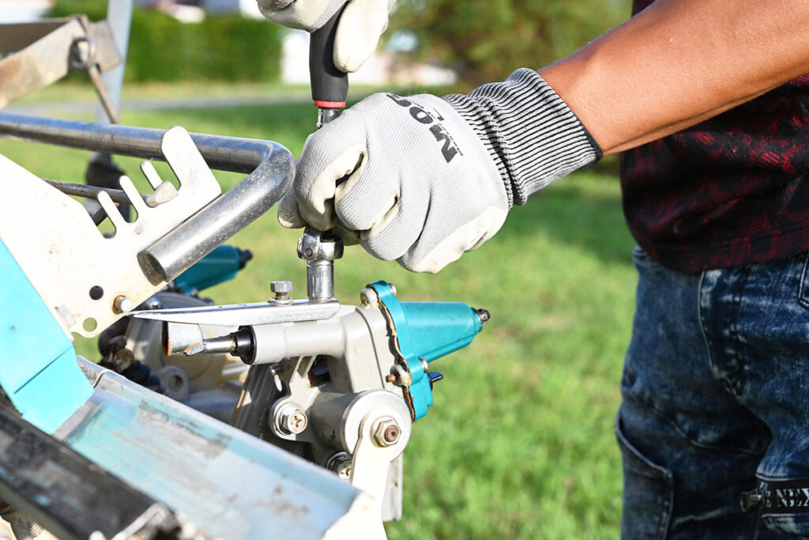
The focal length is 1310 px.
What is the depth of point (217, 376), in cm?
91.8
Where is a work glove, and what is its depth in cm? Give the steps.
Location: (434, 168)
Edge pixels: (278, 212), (584, 127)
Size in the image = sqrt((584 - 278)^2 + (212 - 127)^2) = 318 px
True size: about 18.4 cm
Distance = focal length * true size / size in the image = 1310 * 18.4 / 318 = 75.8 cm
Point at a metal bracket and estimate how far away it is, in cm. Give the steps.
Location: (244, 314)
Edge pixels: (133, 314), (338, 309)
Size in the image = sqrt((338 - 133)^2 + (314 - 309)^2) = 205 px
True size: about 11.4 cm
Distance = focal length * true size / size in the image = 1310 * 11.4 / 205 = 72.8 cm
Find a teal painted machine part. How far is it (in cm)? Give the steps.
Location: (427, 336)
Edge pixels: (426, 302), (426, 413)
Size in the image = 413 - 302 = 111 px
True size: about 6.8 cm
Distance = focal length * true size / size in the image = 1310 * 6.8 / 111 = 80.3 cm
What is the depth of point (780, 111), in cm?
81.6
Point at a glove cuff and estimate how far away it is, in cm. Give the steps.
Location: (527, 131)
Edge pixels: (475, 89), (573, 170)
Size in the image = sqrt((573 - 475)^2 + (170 - 89)^2) = 127 px
True size: about 7.5 cm
Distance = focal length * true size / size in the image = 1310 * 7.5 / 127 = 77.4 cm
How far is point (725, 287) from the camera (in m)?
0.856
